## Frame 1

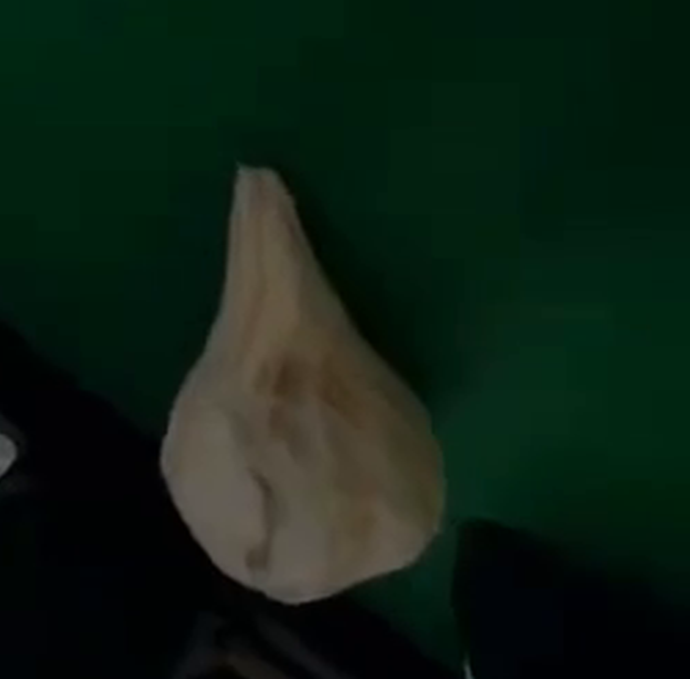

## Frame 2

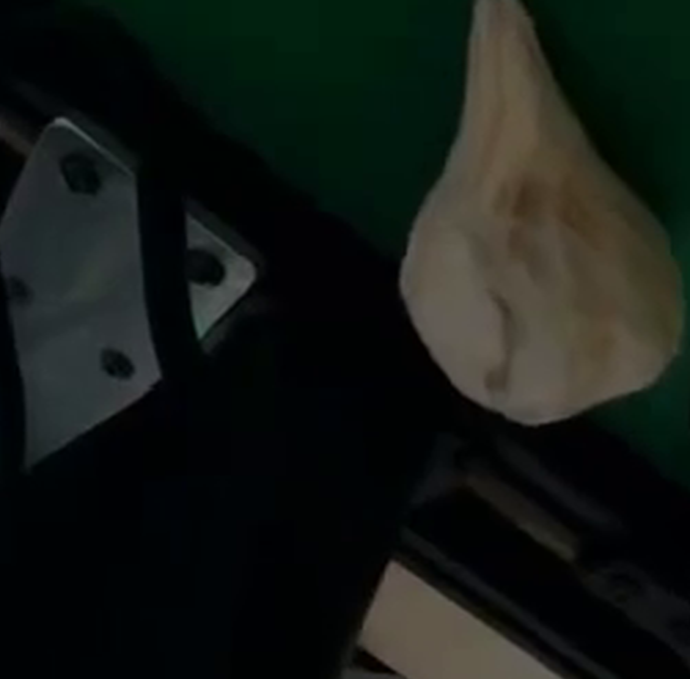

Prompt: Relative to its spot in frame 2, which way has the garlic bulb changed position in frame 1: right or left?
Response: left

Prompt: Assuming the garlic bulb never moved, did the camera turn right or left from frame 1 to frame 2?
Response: left

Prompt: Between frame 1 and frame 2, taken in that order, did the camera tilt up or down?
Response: down

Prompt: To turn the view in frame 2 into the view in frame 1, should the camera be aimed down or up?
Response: up

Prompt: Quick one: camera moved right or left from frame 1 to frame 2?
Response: left

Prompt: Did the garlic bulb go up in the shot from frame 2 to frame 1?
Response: no

